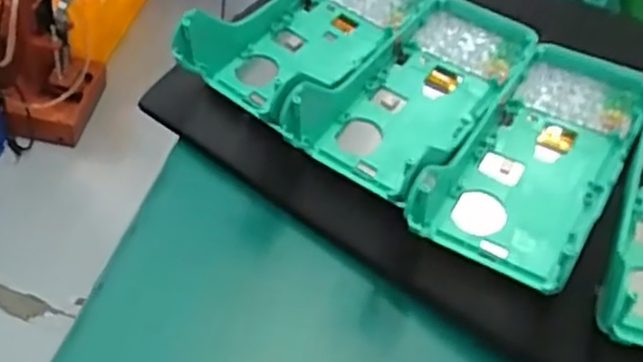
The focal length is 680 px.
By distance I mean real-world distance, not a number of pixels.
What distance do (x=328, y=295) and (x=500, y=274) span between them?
97mm

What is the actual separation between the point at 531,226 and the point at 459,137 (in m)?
0.063

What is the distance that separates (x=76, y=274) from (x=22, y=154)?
0.275 metres

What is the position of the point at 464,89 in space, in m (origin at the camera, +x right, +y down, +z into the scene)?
(0.086, -0.055, 0.416)

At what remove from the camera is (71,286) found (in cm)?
142.9

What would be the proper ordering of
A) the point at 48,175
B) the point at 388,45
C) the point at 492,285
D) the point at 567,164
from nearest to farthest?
the point at 492,285, the point at 567,164, the point at 388,45, the point at 48,175

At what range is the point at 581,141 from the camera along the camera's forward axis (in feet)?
1.269

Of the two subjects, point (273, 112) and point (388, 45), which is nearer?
point (273, 112)

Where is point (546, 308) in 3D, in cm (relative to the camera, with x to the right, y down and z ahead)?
(11.0, 6.2, 33.5)

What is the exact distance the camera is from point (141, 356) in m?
0.424

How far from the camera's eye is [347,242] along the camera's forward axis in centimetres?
37.4

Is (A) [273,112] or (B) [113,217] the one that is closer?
(A) [273,112]

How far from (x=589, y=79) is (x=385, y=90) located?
0.118 m

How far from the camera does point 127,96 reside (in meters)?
1.676

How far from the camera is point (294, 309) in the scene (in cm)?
39.7

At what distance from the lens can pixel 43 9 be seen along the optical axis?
1.280 meters

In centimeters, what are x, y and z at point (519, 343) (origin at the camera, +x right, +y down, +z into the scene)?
(9.7, 8.0, 33.5)

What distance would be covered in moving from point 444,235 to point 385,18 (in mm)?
164

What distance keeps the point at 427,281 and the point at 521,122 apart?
11.5 cm

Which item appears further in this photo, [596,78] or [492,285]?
[596,78]

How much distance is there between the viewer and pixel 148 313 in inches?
16.62

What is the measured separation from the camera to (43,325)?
1114mm

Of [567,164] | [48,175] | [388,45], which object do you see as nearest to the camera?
[567,164]
